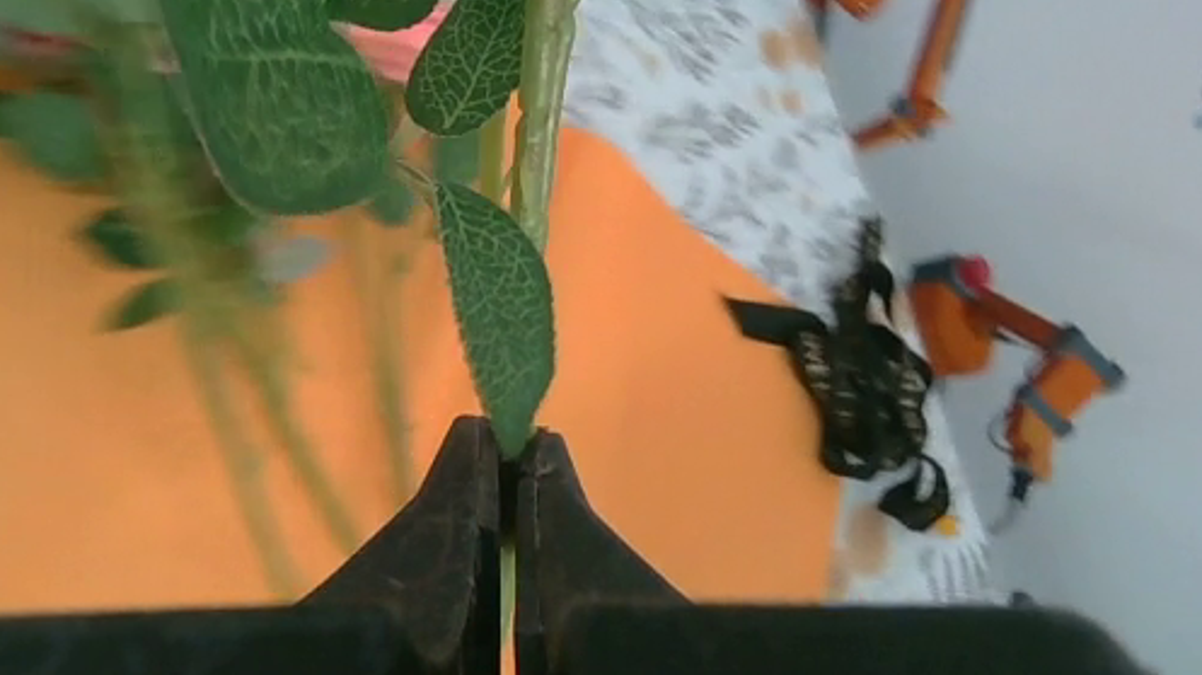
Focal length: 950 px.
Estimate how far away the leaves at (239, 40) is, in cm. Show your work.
Physical size ≈ 1.8 cm
Edge pixels: (182, 67), (323, 3)
Size in the image = sqrt((323 - 182)^2 + (67 - 3)^2) = 155 px
Distance from the camera = focal length * physical size / size in the image = 950 * 1.8 / 155 = 11.0 cm
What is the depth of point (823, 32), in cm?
74.1
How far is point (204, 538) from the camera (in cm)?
38.1
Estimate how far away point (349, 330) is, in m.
0.431
